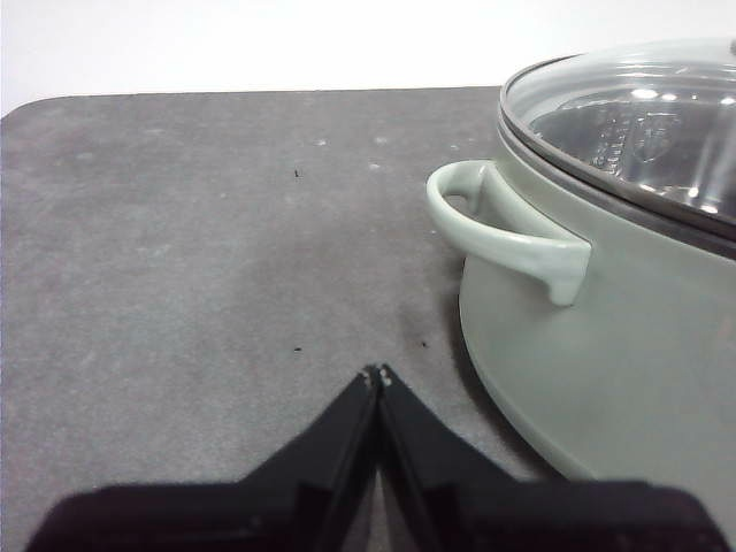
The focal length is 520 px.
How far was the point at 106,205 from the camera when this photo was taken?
444mm

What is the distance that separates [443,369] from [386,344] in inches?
1.46

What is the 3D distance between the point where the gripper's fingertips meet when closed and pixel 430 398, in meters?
0.15

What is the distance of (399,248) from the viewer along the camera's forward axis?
39.4 cm

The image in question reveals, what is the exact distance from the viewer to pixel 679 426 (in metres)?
0.17

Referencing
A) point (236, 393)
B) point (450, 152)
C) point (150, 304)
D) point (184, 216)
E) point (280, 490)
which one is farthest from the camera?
point (450, 152)

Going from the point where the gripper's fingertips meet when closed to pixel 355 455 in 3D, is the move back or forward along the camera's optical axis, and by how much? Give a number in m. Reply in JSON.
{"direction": "back", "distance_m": 0.039}

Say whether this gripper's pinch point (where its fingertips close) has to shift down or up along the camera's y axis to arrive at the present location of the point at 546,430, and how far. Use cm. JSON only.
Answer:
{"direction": "down", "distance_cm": 3.7}

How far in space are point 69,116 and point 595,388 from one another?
2.204 ft

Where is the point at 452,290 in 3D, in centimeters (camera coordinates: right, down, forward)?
(5.1, 0.9, 35.1)

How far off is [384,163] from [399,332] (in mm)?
259

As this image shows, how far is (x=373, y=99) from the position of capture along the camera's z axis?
70.7cm

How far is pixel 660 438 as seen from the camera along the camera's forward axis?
174mm

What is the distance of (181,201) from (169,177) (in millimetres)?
55

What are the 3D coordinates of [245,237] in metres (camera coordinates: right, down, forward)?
(-0.102, -0.030, 0.405)

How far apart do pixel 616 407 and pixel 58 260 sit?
369 millimetres

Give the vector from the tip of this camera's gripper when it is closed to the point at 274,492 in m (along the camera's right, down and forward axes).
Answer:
(-0.011, -0.003, -0.076)

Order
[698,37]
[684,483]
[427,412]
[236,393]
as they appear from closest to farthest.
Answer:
1. [427,412]
2. [684,483]
3. [236,393]
4. [698,37]

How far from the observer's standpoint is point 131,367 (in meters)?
0.29

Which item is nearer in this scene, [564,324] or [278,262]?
[564,324]

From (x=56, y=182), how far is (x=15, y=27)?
12.87 inches

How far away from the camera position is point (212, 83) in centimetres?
72.2

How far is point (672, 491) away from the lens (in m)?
0.06

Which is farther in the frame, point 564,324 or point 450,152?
point 450,152

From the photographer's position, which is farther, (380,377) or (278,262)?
(278,262)

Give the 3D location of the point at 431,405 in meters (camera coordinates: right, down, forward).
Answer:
(0.028, 0.067, 0.270)

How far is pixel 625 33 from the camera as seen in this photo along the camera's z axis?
76.9 cm
